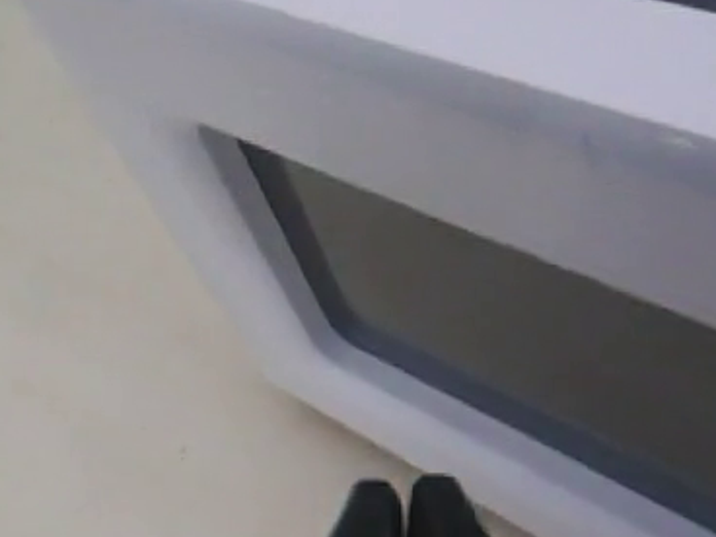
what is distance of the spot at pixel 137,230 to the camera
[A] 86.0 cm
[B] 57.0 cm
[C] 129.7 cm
[B] 57.0 cm
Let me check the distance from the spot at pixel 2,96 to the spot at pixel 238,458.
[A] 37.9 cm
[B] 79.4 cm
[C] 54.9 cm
[A] 37.9 cm
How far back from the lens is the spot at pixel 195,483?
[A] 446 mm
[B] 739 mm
[A] 446 mm
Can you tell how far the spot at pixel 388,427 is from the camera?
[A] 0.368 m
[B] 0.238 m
[A] 0.368 m
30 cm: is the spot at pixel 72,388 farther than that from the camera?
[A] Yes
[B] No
[A] Yes
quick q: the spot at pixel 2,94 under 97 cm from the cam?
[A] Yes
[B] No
[A] Yes
